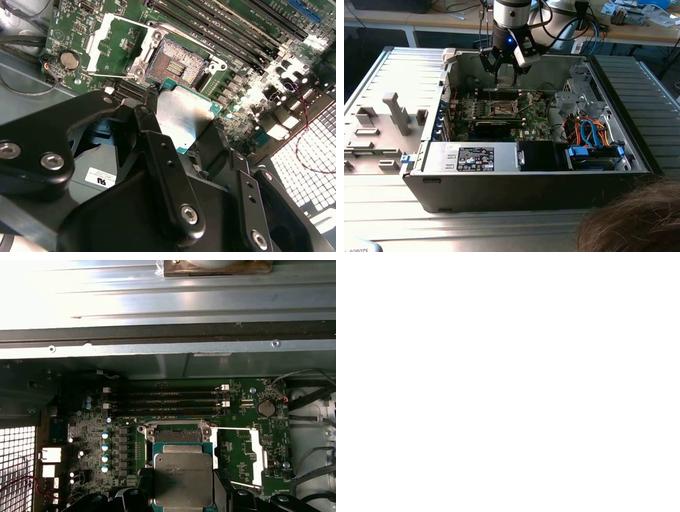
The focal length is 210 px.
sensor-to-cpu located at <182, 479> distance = 0.146 metres.
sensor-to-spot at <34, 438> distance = 0.235 metres.
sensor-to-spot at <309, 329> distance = 0.124 metres.
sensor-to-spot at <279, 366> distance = 0.216 metres.
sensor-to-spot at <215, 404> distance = 0.266 metres.
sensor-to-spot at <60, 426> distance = 0.269 metres.
